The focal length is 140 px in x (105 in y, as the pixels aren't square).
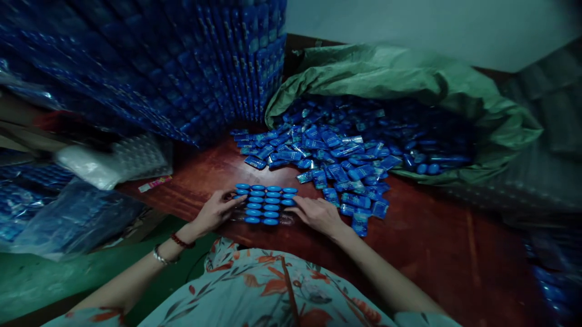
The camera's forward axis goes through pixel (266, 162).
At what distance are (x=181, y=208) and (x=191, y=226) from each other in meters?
0.13

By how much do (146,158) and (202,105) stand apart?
0.859ft

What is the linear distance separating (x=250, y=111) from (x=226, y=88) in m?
0.11

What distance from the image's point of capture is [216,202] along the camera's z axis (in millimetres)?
307

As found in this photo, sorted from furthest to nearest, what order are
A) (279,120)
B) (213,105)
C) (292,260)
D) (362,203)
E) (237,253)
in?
(279,120) > (213,105) > (362,203) > (237,253) > (292,260)

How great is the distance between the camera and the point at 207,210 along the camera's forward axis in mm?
308

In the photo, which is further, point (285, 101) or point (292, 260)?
point (285, 101)

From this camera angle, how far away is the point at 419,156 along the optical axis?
15.95 inches

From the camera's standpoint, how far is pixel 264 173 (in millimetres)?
457

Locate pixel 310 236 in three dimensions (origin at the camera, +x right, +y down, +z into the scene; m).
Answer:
(0.112, 0.251, 0.364)

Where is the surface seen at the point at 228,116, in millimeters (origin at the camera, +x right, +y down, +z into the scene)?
(-138, -218, 516)

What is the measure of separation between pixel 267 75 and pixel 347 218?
55.3 centimetres

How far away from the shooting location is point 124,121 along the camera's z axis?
41.9 cm

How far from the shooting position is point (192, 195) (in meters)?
0.42

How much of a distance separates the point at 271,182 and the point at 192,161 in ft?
0.91

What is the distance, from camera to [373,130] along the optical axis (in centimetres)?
45.6

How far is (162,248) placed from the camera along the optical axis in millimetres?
275

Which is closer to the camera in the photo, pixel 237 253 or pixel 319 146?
pixel 237 253

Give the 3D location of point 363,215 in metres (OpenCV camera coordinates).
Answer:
(0.247, 0.182, 0.367)

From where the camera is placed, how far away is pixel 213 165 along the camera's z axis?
47.0 cm

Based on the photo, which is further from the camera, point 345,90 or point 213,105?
point 213,105

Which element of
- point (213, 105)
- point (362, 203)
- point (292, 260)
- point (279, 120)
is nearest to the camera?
point (292, 260)

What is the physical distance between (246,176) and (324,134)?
0.973ft
